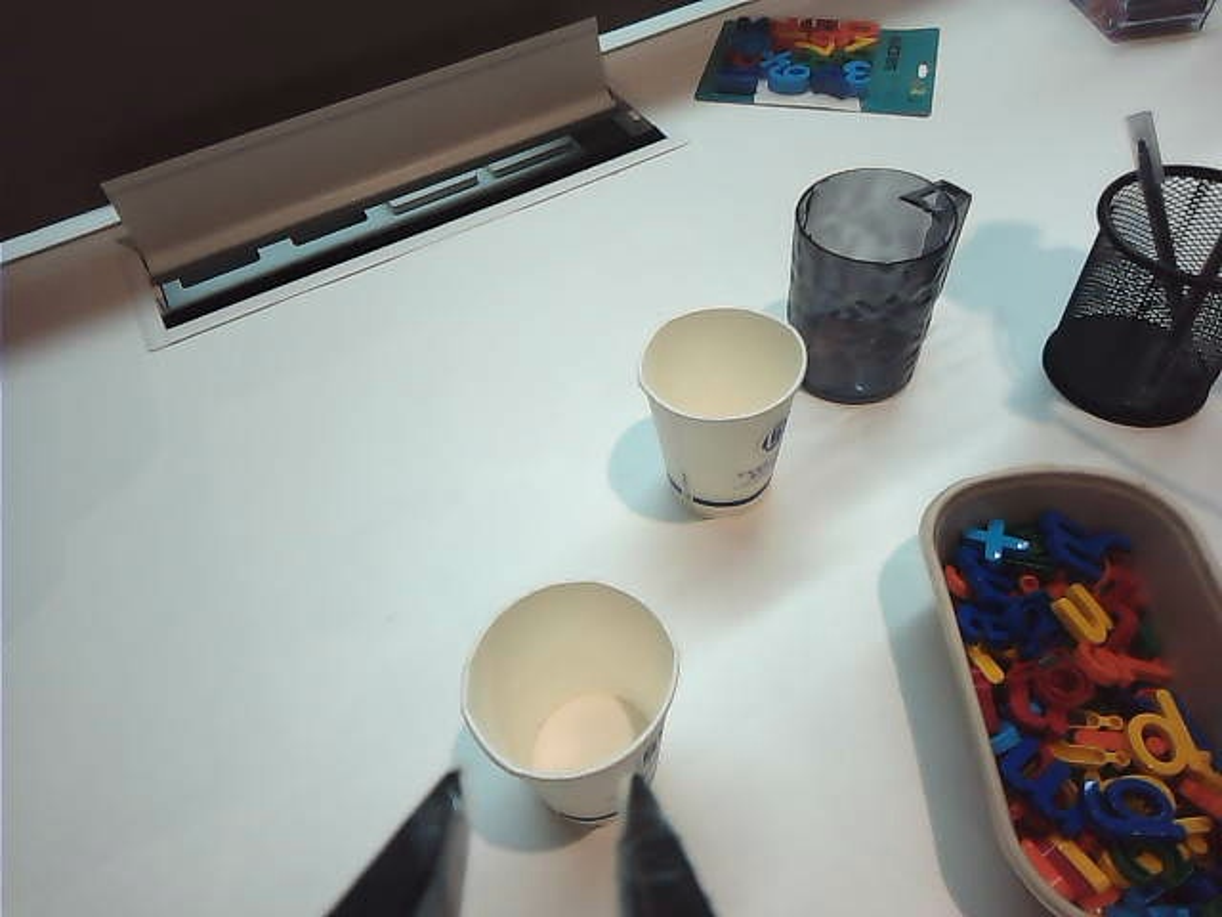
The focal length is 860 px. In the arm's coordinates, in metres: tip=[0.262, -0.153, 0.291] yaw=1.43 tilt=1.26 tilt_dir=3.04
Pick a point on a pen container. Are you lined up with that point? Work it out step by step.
Pen container: at (1135, 344)
Going straight down, the gripper lands: below the image
Gap right in the image ≈ 0.230 m
Gap up in the image ≈ 0.299 m
Image right, in the arm's axes = (cos(yaw), sin(yaw)) = (cos(1.43), sin(1.43)) = (0.140, 0.990)
Image up, in the arm's axes = (-sin(yaw), cos(yaw)) = (-0.990, 0.140)
Move = gap right × image right + gap up × image up = 0.230 × (0.140, 0.990) + 0.299 × (-0.990, 0.140) = (-0.264, 0.270) m
New position = tip + move = (0.262, -0.153) + (-0.264, 0.270) = (-0.002, 0.117) m
Length of the move = √((-0.264)² + 0.270²) = 0.378 m
Lined up (within 0.02 m)? 0.378 ≥ 0.02, so no
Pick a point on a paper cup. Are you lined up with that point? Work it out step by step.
Paper cup: at (722, 371)
Going straight down, the gripper lands: below the image
Gap right in the image ≈ 0.029 m
Gap up in the image ≈ 0.285 m
Image right, in the arm's axes = (cos(yaw), sin(yaw)) = (cos(1.43), sin(1.43)) = (0.140, 0.990)
Image up, in the arm's axes = (-sin(yaw), cos(yaw)) = (-0.990, 0.140)
Move = gap right × image right + gap up × image up = 0.029 × (0.140, 0.990) + 0.285 × (-0.990, 0.140) = (-0.278, 0.069) m
New position = tip + move = (0.262, -0.153) + (-0.278, 0.069) = (-0.016, -0.084) m
Length of the move = √((-0.278)² + 0.069²) = 0.286 m
Lined up (within 0.02 m)? 0.286 ≥ 0.02, so no
